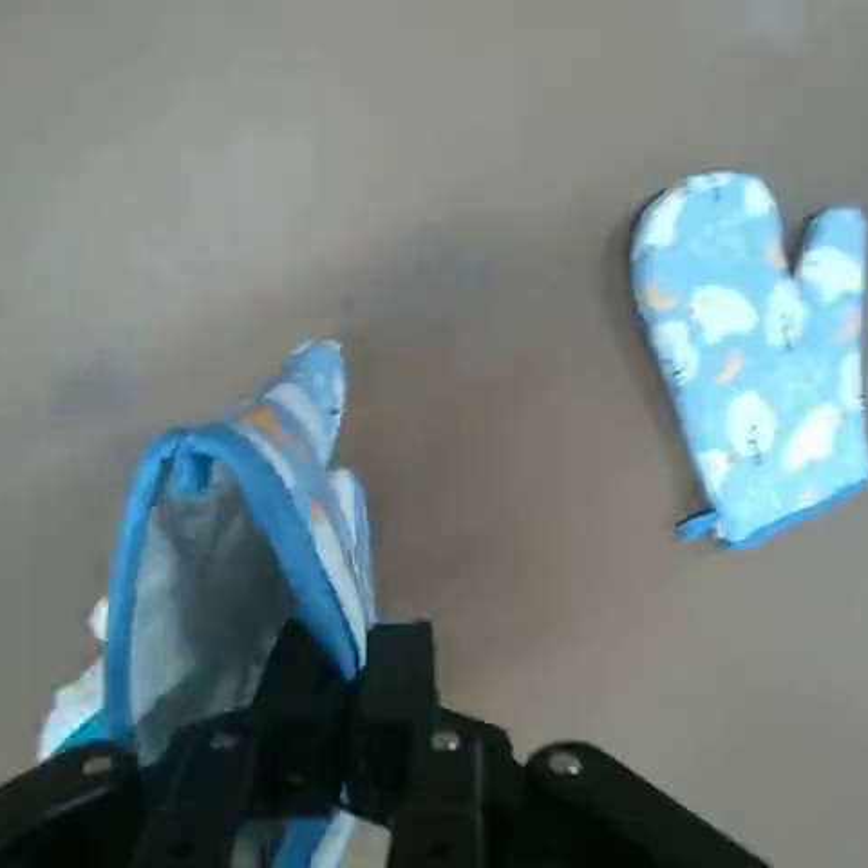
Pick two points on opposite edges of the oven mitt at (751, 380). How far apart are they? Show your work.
Physical span: about 25.7 cm
Edges: (746, 175), (755, 542)
Span in pixels = sqrt((755 - 746)^2 + (542 - 175)^2) = 367 px
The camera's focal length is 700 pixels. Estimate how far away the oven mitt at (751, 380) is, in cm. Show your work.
Distance from the camera = focal length * physical span / span in pixels = 700 * 25.7 / 367 = 49.0 cm
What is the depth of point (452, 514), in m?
0.477
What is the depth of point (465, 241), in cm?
43.6
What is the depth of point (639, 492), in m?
0.504
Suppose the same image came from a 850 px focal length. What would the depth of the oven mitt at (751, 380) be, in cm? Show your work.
Distance from the camera = focal length * physical span / span in pixels = 850 * 25.7 / 367 = 59.5 cm
